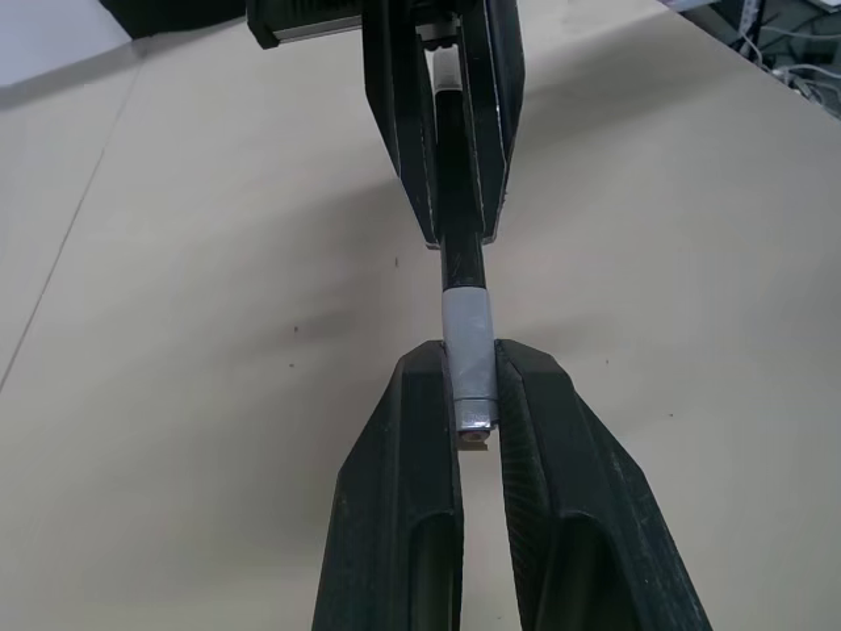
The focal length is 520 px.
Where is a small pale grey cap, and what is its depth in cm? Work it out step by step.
Location: (471, 345)
Edge pixels: (462, 286), (481, 439)
Size in pixels = √((481 - 462)² + (439 - 286)²) = 154 px
Physical size ≈ 2.9 cm
Depth = focal length · physical size / size in pixels = 520 · 2.9 / 154 = 9.8 cm
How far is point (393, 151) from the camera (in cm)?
11.2
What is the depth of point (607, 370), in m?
0.160
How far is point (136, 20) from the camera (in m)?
0.523
